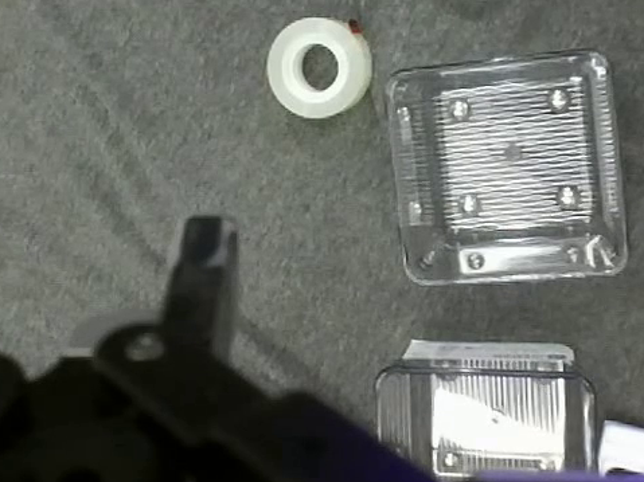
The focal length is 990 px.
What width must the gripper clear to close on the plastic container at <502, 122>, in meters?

about 0.114 m

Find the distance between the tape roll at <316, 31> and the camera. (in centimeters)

about 52.1 cm

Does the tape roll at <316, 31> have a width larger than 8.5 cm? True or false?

false

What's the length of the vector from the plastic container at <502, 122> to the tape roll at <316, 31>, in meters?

about 0.108 m

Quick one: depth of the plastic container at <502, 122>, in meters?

about 0.500 m

